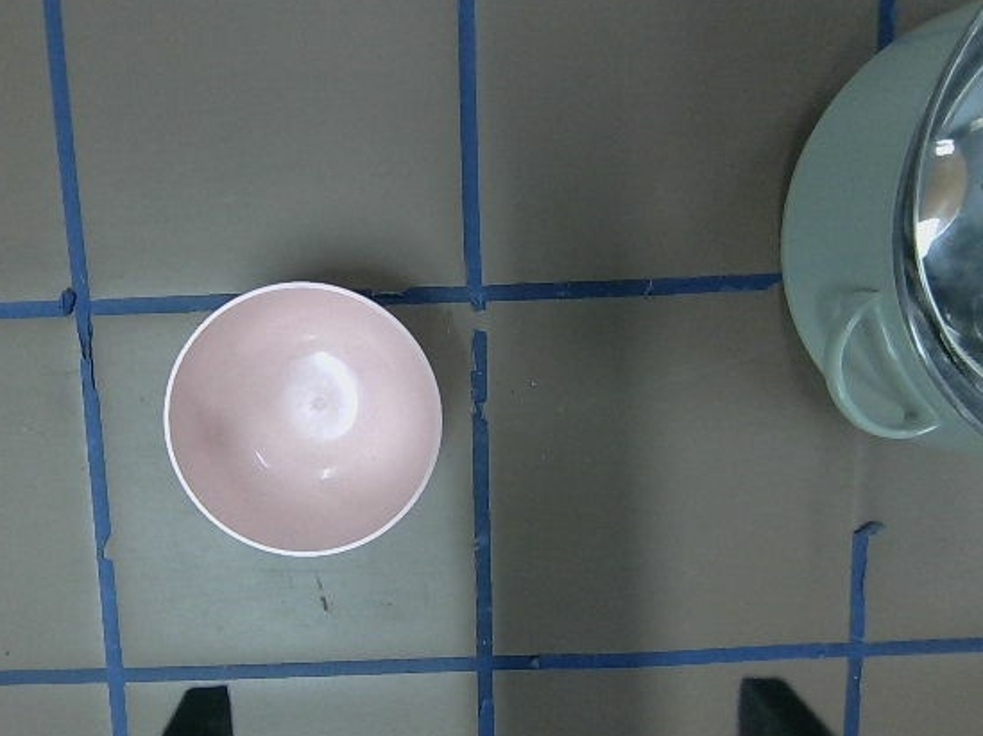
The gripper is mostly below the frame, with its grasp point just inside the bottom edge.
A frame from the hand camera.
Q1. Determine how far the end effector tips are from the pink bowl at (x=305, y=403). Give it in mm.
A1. 356 millimetres.

